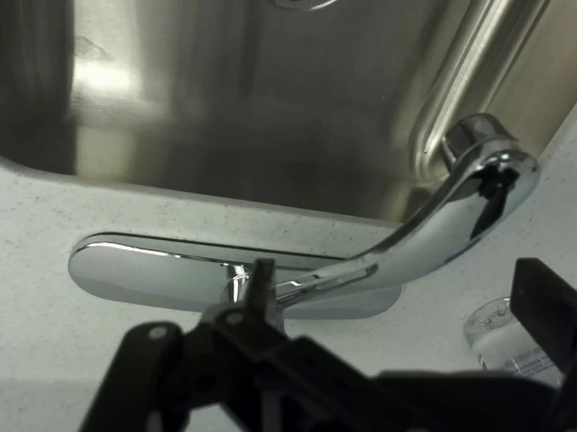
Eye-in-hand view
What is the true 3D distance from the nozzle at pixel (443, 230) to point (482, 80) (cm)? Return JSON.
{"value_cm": 31.3}
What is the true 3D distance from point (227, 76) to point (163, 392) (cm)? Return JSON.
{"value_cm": 34.8}
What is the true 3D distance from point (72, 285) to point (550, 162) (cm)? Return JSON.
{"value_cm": 36.4}
